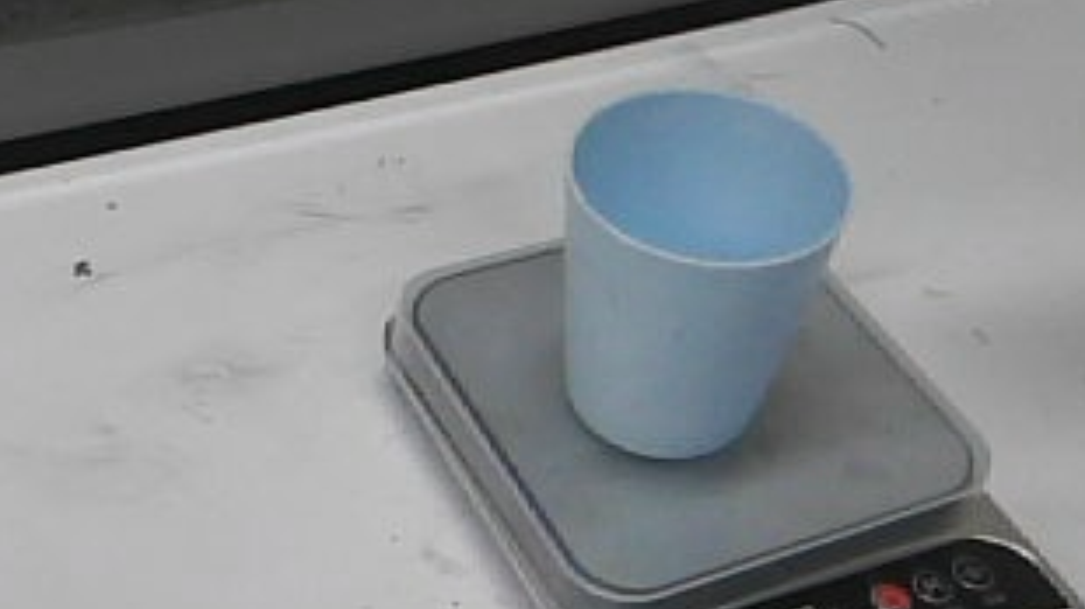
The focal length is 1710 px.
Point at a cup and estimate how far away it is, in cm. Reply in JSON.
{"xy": [708, 208], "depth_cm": 48.5}
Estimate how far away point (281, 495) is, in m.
0.529
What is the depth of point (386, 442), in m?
0.547
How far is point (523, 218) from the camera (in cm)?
62.9
